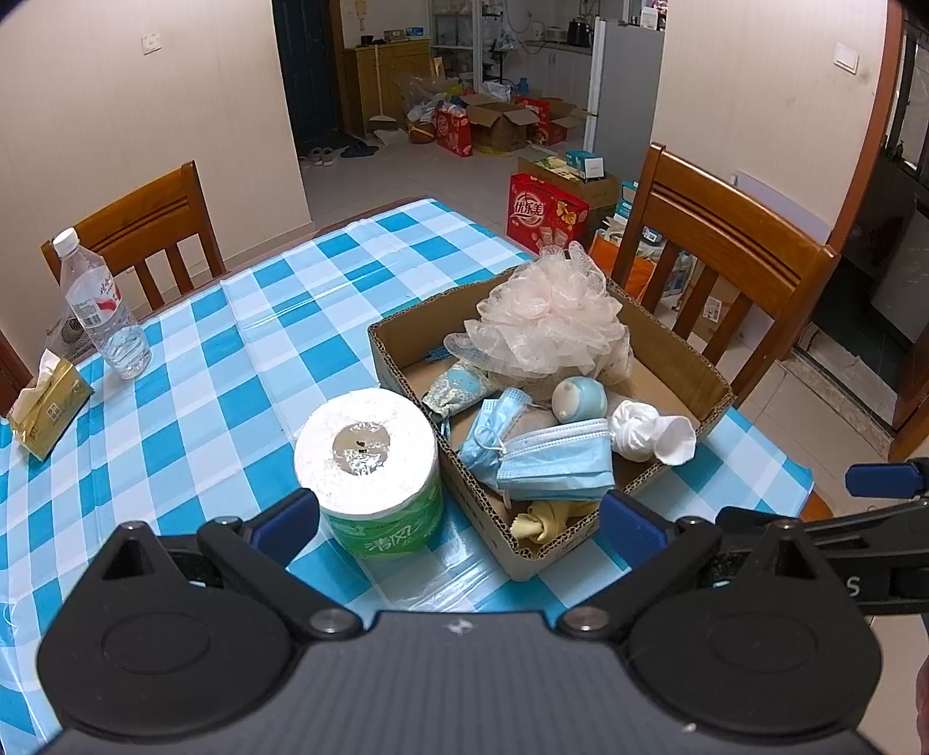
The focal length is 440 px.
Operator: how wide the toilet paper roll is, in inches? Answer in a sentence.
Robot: It's about 3.6 inches across.
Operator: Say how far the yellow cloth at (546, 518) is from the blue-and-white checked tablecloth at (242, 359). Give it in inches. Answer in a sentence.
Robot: It comes to 15.1 inches.
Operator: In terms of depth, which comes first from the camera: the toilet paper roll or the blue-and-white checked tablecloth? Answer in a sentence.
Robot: That's the toilet paper roll.
